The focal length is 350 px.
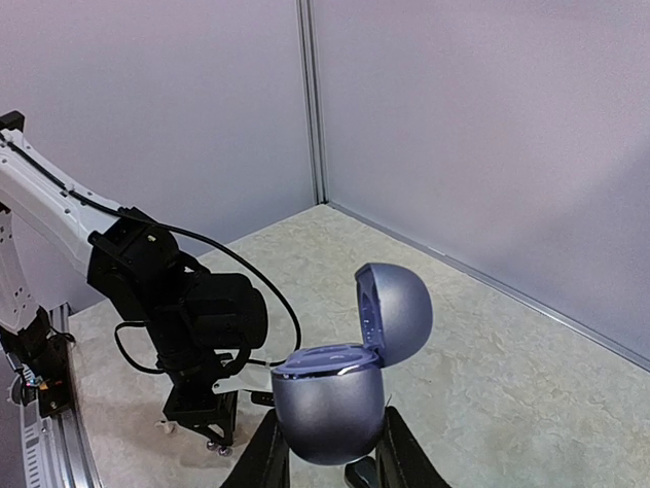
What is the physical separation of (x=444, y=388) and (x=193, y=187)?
65.7 cm

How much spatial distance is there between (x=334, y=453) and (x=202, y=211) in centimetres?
79.6

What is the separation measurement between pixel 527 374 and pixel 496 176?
0.331 m

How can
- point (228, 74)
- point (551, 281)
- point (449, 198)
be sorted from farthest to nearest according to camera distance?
point (228, 74) → point (449, 198) → point (551, 281)

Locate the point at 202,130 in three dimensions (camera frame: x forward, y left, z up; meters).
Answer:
(0.721, 0.273, 0.252)

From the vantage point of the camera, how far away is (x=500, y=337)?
1.635 ft

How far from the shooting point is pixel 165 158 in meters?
0.691

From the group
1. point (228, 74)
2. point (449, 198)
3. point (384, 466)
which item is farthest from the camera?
point (228, 74)

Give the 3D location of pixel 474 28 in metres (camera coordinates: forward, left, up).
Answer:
(0.463, -0.244, 0.352)

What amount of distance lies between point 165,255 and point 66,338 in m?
0.469

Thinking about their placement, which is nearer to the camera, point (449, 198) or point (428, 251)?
point (449, 198)

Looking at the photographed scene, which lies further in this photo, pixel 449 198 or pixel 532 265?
pixel 449 198

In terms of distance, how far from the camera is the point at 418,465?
0.203ft

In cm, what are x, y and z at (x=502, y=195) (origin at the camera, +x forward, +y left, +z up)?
(55.7, -31.0, 8.5)

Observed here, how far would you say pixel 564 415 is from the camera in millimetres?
358

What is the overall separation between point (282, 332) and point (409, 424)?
25.5cm

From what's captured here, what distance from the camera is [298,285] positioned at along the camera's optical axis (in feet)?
2.168

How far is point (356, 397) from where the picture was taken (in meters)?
0.071

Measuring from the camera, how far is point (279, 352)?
520 millimetres

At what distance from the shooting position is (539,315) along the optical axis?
523mm

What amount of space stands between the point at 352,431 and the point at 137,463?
45.1 cm

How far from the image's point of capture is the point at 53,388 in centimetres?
43.1
